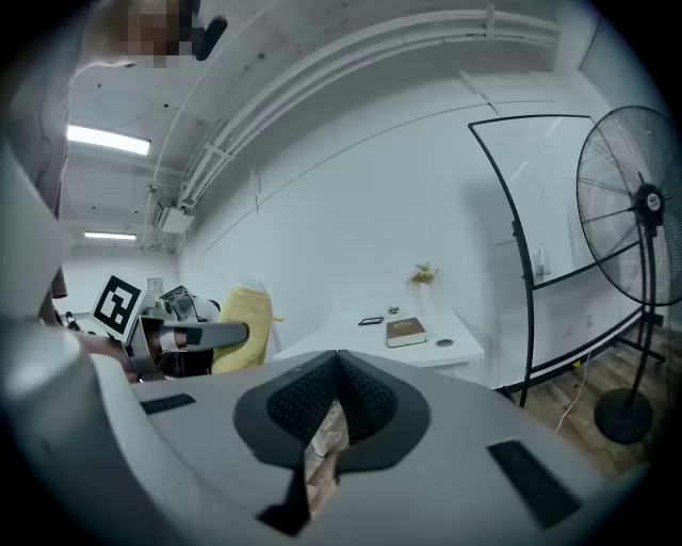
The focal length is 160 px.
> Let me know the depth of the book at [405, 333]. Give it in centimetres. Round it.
Depth: 62 cm.
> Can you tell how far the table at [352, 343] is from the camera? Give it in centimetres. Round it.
I'd say 76 cm.
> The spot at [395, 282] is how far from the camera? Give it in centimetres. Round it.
Around 107 cm.
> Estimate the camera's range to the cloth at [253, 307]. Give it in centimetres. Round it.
20 cm, roughly.
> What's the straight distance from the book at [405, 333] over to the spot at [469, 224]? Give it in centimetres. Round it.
Straight line: 82 cm.
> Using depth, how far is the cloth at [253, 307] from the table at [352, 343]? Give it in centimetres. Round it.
The distance is about 66 cm.
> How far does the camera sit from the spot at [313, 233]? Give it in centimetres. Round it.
I'd estimate 137 cm.
